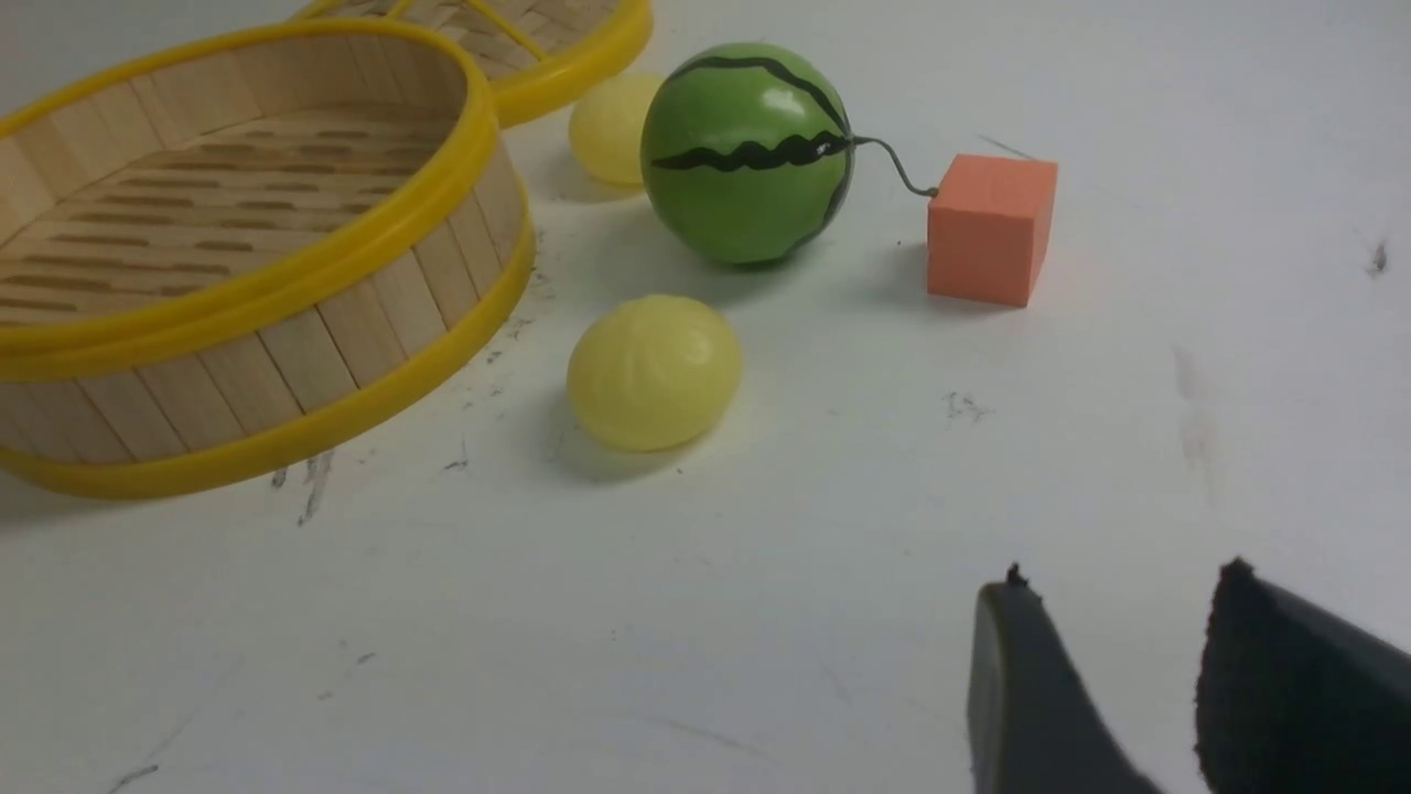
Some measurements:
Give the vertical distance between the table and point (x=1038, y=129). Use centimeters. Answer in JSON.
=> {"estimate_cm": 0.0}
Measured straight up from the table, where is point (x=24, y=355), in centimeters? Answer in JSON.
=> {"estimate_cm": 6.1}
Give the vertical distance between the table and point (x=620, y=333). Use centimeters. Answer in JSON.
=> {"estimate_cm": 3.7}
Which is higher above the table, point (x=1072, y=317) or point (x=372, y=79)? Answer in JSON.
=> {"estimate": "point (x=372, y=79)"}
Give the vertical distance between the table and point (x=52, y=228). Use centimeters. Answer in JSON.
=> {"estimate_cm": 3.2}
